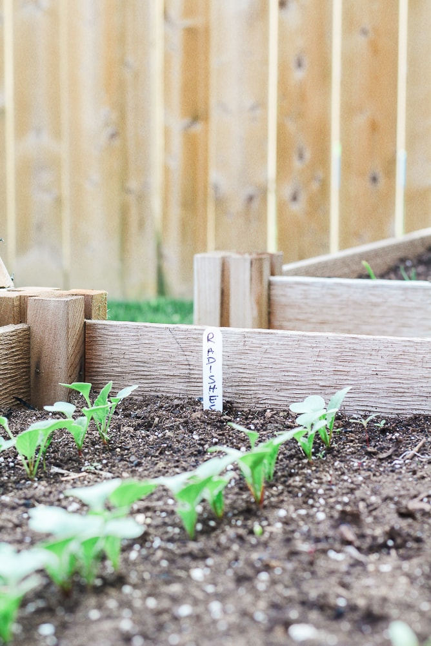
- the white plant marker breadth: 20 millimetres
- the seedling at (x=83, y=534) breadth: 75 millimetres
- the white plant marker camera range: 1130 millimetres
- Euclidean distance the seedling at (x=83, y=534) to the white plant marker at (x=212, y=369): 388 millimetres
